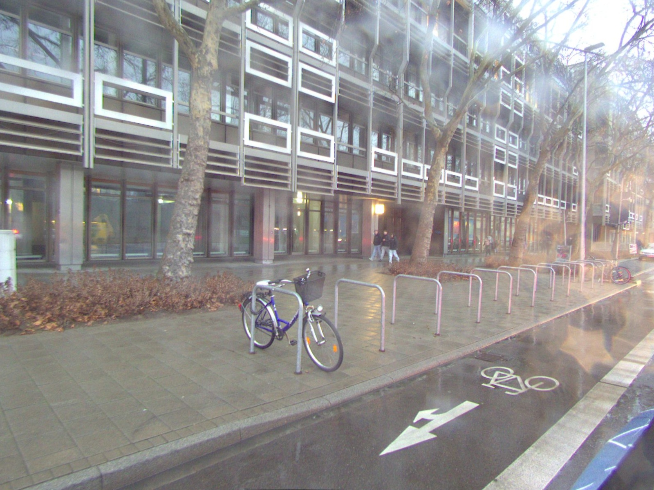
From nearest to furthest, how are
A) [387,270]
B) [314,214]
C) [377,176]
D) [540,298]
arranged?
[540,298], [387,270], [377,176], [314,214]

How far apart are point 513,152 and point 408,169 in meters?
16.6

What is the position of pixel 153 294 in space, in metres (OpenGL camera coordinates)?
(-3.24, -0.88, -7.33)

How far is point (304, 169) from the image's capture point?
1620cm

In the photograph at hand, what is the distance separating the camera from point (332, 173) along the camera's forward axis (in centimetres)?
1749

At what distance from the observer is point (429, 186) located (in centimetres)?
1570

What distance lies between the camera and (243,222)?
23.0m

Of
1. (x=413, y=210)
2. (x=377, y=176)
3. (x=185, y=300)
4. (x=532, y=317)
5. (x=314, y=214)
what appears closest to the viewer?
(x=185, y=300)

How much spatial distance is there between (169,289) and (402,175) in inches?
631

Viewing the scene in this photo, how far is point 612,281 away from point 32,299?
18.6m

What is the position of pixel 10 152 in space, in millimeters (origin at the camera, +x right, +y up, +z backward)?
(-8367, 2352, -10083)

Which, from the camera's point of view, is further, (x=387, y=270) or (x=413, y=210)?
(x=413, y=210)

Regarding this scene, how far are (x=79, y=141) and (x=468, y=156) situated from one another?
26.5 metres

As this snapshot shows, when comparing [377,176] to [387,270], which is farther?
[377,176]

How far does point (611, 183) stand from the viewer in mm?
47203

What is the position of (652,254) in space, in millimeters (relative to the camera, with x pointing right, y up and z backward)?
(26125, -702, -34820)

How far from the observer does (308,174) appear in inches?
659

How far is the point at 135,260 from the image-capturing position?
48.6ft

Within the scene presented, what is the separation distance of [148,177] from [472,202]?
2295 cm

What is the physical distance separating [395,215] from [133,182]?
60.0ft

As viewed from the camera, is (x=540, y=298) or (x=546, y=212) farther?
(x=546, y=212)

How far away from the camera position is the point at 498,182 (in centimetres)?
3083

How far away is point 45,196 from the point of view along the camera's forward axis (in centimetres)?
1310
